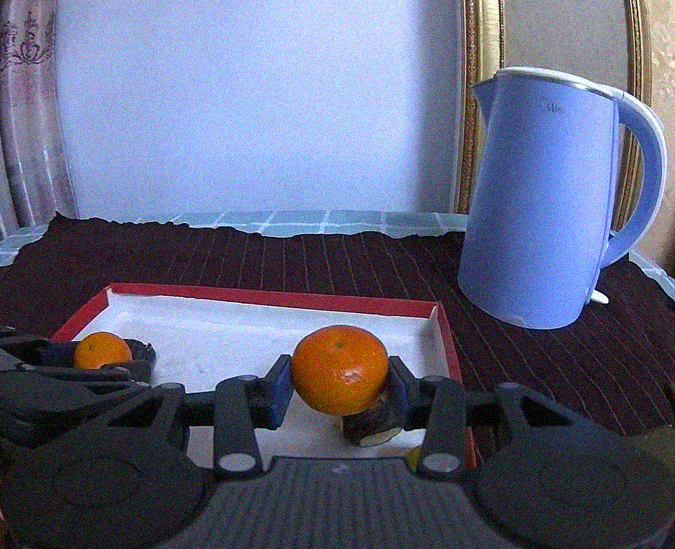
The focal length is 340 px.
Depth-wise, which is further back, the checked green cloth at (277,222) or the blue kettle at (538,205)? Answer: checked green cloth
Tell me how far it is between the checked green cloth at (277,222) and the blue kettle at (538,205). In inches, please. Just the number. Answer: 15.1
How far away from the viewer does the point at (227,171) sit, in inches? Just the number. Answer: 31.9
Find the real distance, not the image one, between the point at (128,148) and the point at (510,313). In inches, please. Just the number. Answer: 39.8
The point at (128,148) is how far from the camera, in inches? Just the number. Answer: 32.6
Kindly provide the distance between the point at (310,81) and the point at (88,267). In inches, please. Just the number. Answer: 22.4
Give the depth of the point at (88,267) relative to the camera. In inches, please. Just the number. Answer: 15.9
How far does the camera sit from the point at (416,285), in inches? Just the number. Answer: 14.1
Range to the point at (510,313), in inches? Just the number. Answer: 11.6
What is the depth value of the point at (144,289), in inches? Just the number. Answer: 11.5
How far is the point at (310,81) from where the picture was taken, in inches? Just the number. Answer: 26.5
